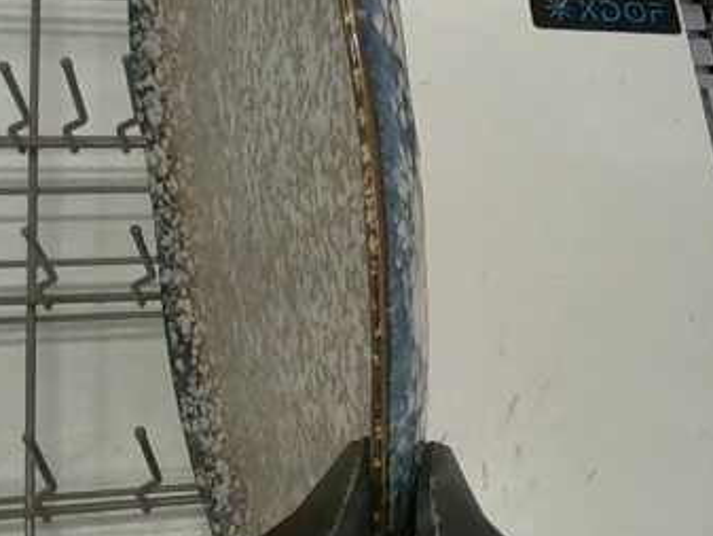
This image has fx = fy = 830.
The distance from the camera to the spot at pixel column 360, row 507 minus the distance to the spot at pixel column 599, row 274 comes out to -38.5 cm.
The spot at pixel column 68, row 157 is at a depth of 47.3 cm.
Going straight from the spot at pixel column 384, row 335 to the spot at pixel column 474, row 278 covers 37.5 cm.
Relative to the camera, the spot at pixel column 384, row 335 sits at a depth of 11.9 cm.
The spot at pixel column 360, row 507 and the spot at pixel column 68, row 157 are 40.0 cm apart.
